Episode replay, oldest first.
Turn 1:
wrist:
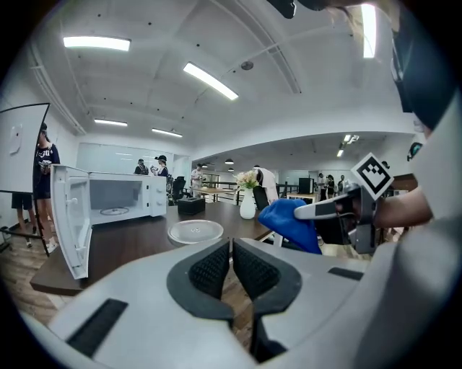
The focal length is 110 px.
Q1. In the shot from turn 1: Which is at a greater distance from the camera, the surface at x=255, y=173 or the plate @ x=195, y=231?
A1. The surface at x=255, y=173.

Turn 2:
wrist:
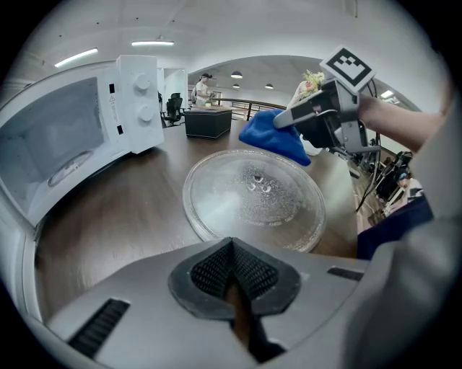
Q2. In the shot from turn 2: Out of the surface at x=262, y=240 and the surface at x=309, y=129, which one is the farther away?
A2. The surface at x=309, y=129.

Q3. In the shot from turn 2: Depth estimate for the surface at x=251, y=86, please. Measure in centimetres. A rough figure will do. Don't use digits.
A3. Three hundred sixty-four centimetres.

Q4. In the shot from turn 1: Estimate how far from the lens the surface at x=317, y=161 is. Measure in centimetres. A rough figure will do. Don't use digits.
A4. Three hundred sixty-two centimetres.

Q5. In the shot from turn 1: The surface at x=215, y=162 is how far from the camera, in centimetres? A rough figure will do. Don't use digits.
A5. Five hundred seventy-seven centimetres.

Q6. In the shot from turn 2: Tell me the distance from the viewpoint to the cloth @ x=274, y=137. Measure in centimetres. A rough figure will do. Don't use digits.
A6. Nineteen centimetres.

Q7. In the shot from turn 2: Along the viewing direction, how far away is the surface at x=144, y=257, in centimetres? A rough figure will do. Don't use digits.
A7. Nine centimetres.

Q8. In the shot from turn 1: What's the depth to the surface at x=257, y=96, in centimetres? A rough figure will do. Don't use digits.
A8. Two hundred seventy-one centimetres.

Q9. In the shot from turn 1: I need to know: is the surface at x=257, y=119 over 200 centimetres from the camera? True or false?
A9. True.

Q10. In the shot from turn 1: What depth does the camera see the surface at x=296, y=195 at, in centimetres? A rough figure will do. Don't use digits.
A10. Two hundred seventy-seven centimetres.

